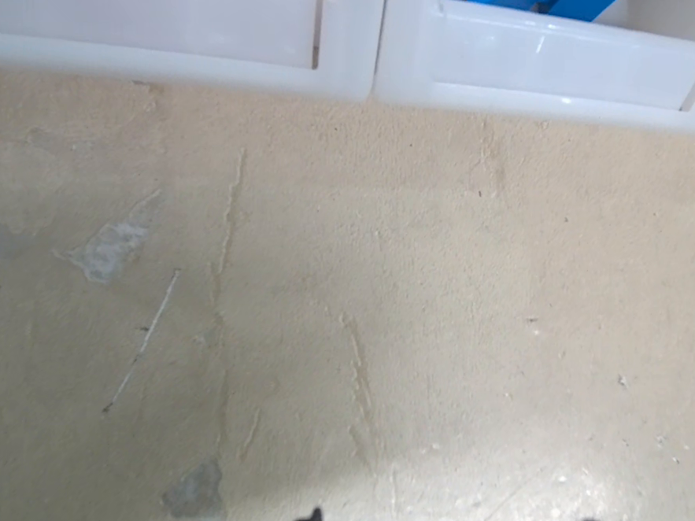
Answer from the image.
<question>What's the as-the-crow-flies distance from the spot at pixel [24, 207] to the spot at pixel [412, 303], in millimetres?</question>
<answer>113</answer>
<question>What's the as-the-crow-flies distance from the spot at pixel [522, 485] to the spot at pixel [174, 221], in millimetres?</question>
<answer>138</answer>
<question>What's the as-the-crow-flies distance from the spot at pixel [12, 512] to the spot at pixel [593, 82], in millimetres?</question>
<answer>195</answer>
<question>Can you tell how far the spot at pixel [174, 221] is from the camera, in millimetres?</question>
<answer>170</answer>
